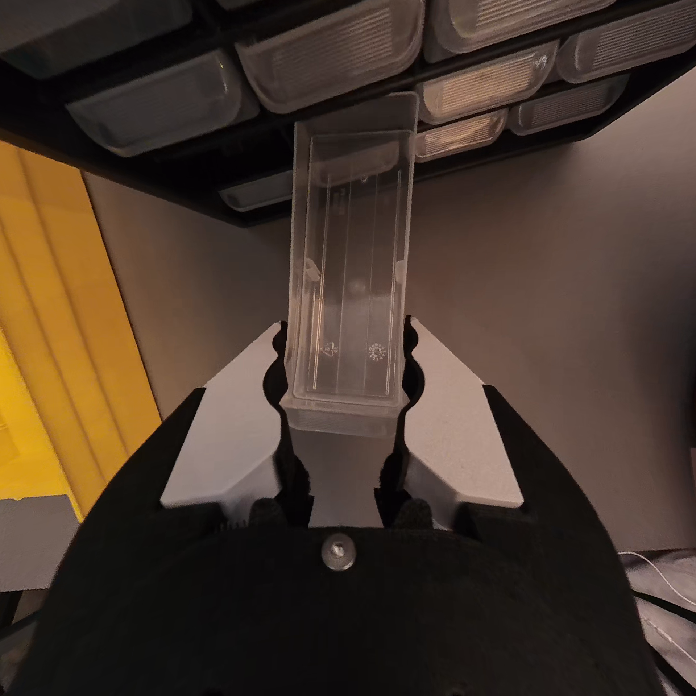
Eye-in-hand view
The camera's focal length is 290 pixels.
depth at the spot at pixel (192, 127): 104 mm
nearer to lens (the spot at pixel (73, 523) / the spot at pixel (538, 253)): The spot at pixel (538, 253)
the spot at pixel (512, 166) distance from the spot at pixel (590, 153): 53 mm
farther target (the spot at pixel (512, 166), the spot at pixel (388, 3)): The spot at pixel (512, 166)
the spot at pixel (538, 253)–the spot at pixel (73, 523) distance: 561 mm
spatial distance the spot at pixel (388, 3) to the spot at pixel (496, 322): 210 mm
